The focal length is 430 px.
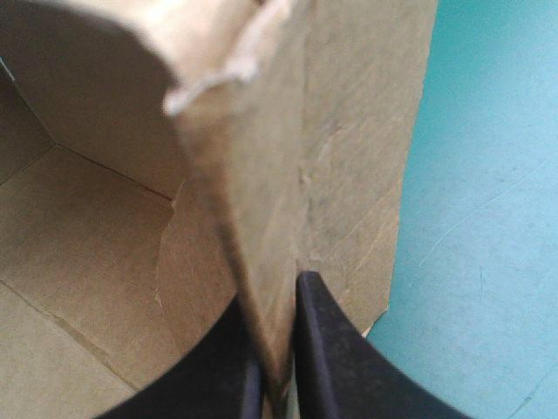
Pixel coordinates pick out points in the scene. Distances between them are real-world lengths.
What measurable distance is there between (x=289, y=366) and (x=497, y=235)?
0.156 m

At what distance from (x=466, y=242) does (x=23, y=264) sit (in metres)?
0.240

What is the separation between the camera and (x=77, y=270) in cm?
23.8

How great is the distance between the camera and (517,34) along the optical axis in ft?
0.868

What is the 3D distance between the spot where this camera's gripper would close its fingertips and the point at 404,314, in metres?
0.107

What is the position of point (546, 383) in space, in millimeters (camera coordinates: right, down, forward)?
(112, 81, 181)

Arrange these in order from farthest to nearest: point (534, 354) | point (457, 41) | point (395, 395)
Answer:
point (457, 41), point (534, 354), point (395, 395)

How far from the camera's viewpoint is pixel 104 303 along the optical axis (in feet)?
0.757

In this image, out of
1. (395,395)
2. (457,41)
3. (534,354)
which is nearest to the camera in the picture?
(395,395)

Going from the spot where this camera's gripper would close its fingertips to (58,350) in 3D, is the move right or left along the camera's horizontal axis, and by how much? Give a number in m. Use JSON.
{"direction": "left", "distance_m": 0.116}

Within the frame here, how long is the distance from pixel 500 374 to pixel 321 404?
159mm

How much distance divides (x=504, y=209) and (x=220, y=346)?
0.610ft

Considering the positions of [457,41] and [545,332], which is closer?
[545,332]

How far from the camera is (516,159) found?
227 millimetres

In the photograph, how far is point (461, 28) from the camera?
277 mm

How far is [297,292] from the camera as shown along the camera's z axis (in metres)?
0.104

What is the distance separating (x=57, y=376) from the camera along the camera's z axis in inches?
8.77

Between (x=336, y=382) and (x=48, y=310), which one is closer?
(x=336, y=382)

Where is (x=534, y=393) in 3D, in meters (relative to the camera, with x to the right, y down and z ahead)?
(0.107, 0.085, 0.181)

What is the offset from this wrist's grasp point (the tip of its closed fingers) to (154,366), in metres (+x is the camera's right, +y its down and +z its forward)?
(-0.062, 0.055, 0.093)

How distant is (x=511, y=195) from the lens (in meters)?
0.220

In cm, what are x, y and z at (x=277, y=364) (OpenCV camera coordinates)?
(0.0, 3.7, 9.2)

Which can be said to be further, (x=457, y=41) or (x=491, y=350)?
(x=457, y=41)

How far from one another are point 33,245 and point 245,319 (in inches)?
8.10

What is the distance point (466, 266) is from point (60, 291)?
0.212 m

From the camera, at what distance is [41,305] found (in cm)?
23.8

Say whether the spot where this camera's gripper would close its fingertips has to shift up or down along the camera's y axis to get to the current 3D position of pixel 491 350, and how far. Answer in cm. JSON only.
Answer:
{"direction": "down", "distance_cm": 3.9}
